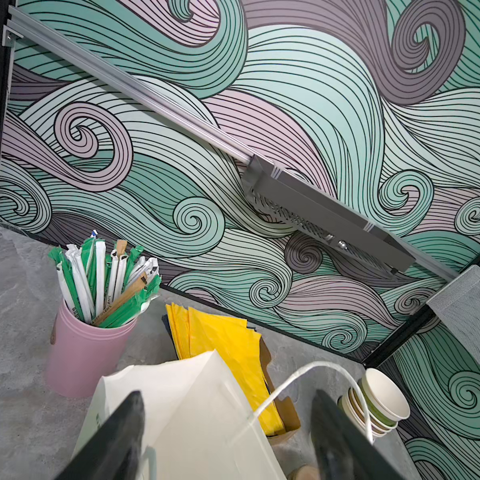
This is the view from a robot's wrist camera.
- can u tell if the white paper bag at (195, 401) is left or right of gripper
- Left.
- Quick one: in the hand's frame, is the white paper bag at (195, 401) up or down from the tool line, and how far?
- 15.6 centimeters down.
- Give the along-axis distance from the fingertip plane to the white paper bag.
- 11.2 centimeters.
